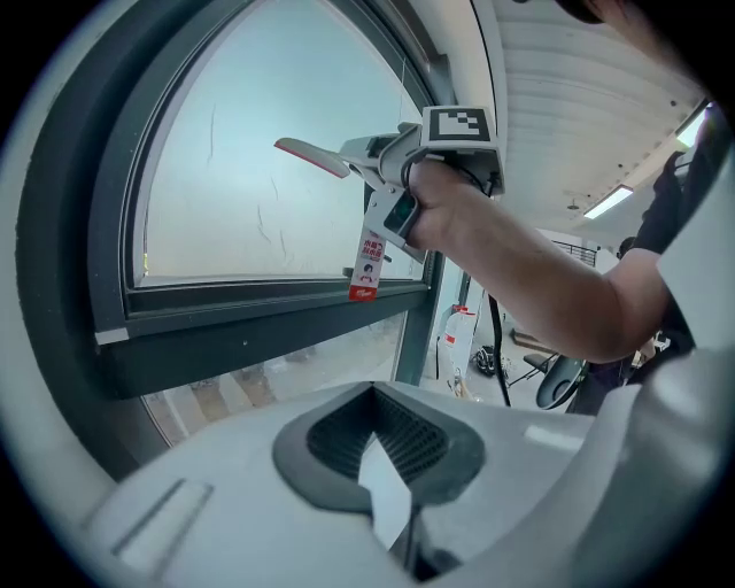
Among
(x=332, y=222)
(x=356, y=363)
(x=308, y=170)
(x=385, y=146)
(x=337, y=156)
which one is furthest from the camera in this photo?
(x=356, y=363)

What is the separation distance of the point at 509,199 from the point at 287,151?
3812mm

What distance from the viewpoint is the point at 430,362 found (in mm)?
876

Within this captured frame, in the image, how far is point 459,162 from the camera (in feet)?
0.42

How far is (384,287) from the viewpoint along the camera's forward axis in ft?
1.40

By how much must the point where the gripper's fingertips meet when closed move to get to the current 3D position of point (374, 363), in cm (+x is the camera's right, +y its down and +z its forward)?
(1.1, 22.3, 55.8)

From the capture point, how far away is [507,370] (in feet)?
6.47

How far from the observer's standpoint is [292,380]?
1.084ft

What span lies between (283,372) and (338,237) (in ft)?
0.99

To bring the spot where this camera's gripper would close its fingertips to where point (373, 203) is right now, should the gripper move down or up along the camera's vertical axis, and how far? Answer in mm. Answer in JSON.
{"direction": "up", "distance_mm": 148}

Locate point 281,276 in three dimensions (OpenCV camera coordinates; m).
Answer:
(-0.133, -0.028, 0.244)

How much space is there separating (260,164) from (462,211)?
0.28m

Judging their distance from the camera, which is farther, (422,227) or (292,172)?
(292,172)

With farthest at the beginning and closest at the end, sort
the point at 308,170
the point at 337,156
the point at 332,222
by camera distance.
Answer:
1. the point at 332,222
2. the point at 308,170
3. the point at 337,156

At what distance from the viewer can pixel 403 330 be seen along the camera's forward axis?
0.83 meters

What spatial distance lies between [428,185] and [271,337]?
0.812 feet

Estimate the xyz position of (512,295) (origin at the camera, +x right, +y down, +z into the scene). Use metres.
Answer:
(0.125, 0.001, 0.127)

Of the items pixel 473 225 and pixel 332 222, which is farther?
pixel 332 222

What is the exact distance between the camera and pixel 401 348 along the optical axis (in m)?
0.85

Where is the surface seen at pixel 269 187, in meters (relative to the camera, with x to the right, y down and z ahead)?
(-0.152, -0.162, 0.215)

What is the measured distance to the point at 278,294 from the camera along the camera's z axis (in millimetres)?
210

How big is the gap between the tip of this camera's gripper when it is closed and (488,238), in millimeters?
136

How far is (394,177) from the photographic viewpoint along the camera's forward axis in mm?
145

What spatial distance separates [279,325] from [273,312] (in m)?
0.03

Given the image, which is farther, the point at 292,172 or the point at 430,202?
the point at 292,172

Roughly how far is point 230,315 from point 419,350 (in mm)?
802

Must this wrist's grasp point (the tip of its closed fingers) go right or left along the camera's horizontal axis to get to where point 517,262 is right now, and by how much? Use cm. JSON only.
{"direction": "right", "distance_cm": 11.2}
